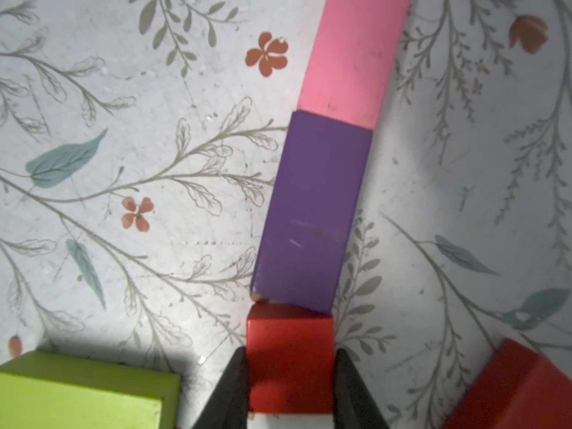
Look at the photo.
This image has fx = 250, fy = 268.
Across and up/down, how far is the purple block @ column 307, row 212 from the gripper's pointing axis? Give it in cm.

right 0.4, then up 5.2

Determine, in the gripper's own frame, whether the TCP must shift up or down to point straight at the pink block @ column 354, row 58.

up

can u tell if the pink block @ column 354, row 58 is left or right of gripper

right

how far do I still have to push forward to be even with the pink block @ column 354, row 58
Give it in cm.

3.5

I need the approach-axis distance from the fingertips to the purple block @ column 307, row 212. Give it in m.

0.013

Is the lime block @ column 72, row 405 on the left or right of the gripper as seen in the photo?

left

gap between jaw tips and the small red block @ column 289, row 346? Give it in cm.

1.5

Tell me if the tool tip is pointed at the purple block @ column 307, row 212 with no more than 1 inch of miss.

No.

